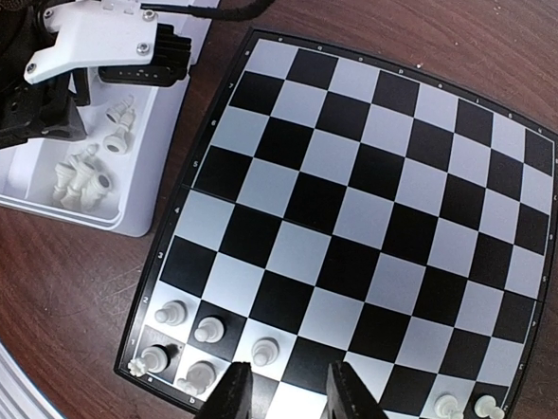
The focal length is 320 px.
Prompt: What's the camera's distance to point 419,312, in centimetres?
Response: 17.8 cm.

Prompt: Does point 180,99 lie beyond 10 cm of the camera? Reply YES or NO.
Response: YES.

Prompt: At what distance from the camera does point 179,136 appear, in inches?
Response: 9.2 in.

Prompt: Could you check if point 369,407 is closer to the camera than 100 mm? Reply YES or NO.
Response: YES.

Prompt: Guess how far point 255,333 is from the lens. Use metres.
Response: 0.184 m.

